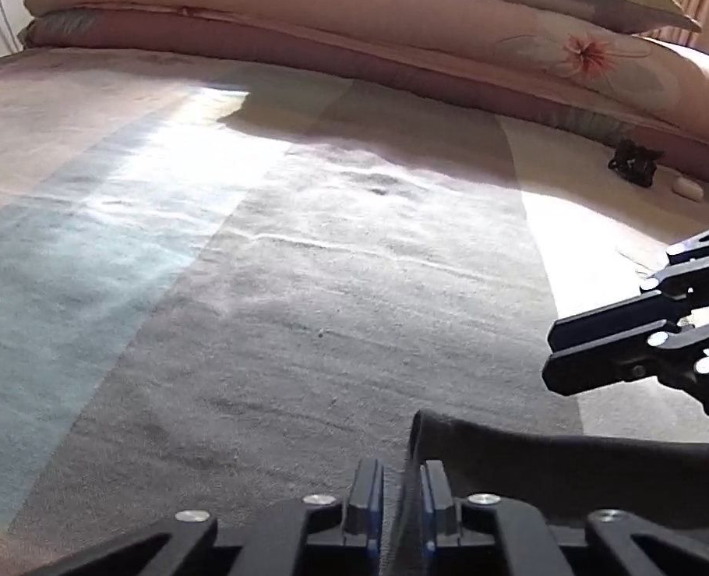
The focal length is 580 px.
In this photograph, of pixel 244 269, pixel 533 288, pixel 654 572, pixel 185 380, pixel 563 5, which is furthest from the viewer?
pixel 563 5

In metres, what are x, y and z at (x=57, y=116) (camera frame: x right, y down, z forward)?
(-0.338, -0.198, 0.578)

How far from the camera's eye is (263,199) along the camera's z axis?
454 millimetres

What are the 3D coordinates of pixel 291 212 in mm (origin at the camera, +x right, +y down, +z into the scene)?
(-48, -58, 442)

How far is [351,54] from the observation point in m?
0.896

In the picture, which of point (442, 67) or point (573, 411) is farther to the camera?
point (442, 67)

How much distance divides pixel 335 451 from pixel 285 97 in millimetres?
592

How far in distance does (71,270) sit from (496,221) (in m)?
0.347

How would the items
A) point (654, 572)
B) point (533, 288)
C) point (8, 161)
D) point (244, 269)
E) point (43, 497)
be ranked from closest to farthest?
point (654, 572)
point (43, 497)
point (244, 269)
point (533, 288)
point (8, 161)

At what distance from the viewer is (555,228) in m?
0.513

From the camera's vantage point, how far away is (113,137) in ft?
1.749

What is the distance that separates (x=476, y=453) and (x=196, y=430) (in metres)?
0.122

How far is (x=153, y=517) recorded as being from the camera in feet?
0.659

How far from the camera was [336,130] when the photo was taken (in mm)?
648

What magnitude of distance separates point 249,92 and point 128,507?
63.8 centimetres

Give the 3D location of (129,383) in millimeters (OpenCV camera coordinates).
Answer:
(-107, 43, 258)

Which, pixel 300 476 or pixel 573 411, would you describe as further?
pixel 573 411

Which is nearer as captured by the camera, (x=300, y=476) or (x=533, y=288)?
(x=300, y=476)

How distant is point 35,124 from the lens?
0.550 m

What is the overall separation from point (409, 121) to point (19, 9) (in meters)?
1.571

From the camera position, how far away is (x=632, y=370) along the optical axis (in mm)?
193

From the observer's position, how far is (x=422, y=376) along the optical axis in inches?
11.72

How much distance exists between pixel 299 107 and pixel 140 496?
23.02 inches
